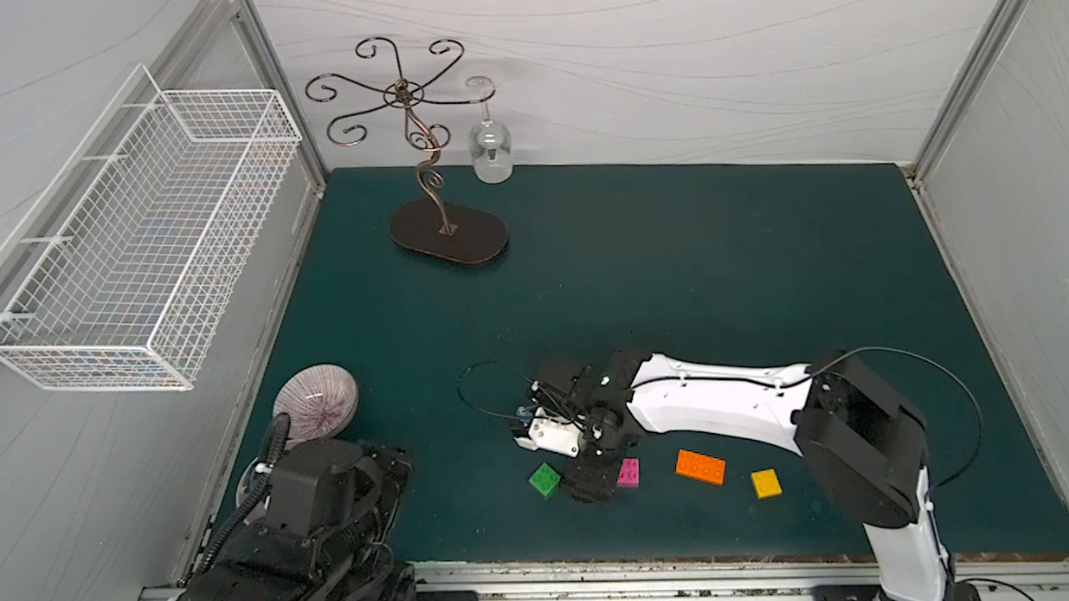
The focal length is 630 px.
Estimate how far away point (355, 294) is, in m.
1.053
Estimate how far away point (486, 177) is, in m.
1.022
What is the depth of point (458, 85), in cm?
89.8
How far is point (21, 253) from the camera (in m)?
0.606
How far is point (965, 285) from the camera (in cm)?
113.6
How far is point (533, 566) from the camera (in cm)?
81.1
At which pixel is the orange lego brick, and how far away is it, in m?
(709, 470), 0.864 m
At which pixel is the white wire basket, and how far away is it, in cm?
(131, 267), 69.7 cm
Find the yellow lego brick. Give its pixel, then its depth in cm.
(766, 481), 85.5 cm
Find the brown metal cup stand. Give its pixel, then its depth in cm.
(460, 231), 112.2 cm
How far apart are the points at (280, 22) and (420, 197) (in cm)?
35.6
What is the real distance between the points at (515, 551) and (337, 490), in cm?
36.7
